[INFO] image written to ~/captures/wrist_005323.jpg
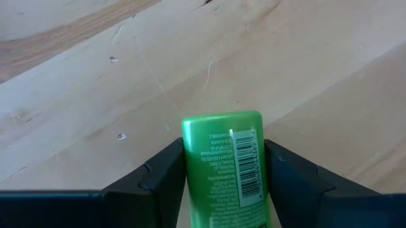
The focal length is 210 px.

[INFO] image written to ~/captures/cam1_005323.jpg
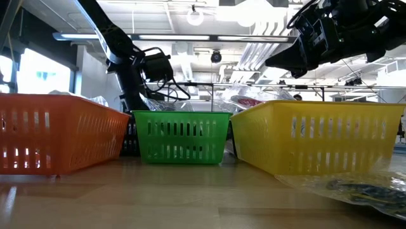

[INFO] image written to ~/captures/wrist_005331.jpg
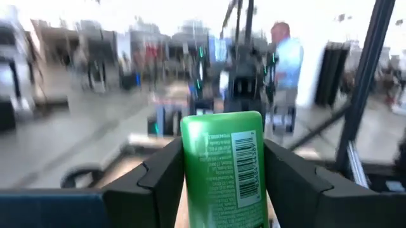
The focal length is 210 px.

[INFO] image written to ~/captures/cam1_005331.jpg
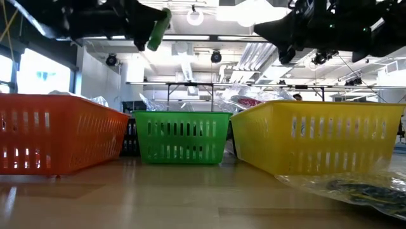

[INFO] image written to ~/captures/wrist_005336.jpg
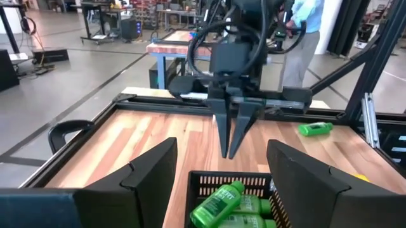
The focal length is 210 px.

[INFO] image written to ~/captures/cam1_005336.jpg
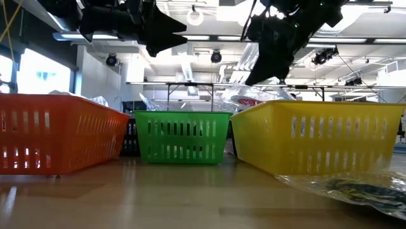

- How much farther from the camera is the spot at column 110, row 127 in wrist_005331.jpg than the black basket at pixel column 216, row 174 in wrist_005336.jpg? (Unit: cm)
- 302.2 centimeters
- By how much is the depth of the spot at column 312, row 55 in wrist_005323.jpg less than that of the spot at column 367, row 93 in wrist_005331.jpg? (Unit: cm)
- 50.0 centimeters
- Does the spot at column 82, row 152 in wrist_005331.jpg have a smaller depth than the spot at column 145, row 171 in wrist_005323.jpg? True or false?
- false
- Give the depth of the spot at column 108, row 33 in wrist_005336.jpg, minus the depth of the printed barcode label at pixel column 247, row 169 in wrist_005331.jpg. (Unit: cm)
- 499.4 centimeters
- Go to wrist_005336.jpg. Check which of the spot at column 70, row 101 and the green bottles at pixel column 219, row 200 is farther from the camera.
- the spot at column 70, row 101
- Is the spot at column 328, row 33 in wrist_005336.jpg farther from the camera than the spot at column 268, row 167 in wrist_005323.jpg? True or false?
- true
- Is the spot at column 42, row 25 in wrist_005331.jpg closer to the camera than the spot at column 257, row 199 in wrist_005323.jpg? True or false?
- false
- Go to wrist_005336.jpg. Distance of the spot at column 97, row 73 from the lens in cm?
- 352.5 centimeters
